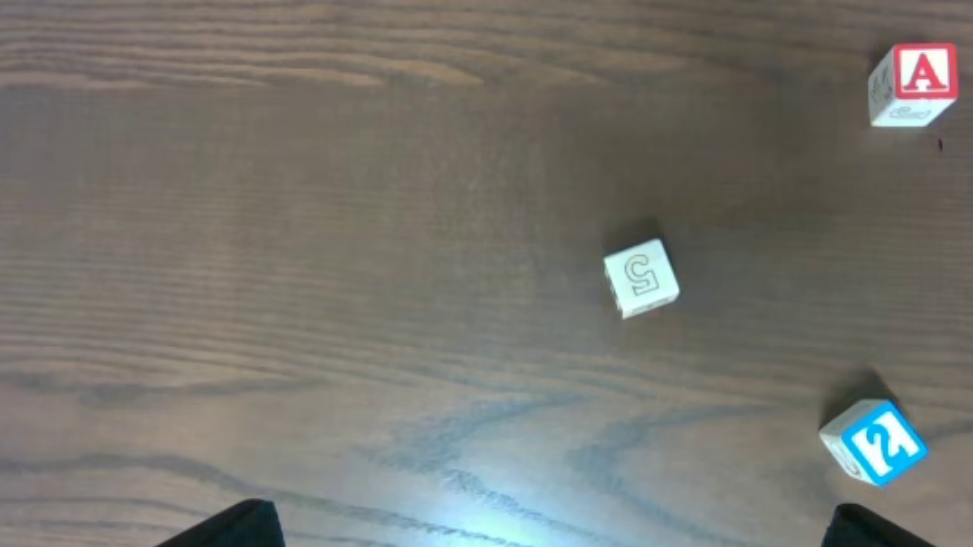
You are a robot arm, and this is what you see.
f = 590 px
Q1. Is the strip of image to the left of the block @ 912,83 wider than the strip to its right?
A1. yes

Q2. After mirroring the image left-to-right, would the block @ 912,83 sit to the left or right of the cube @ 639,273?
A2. left

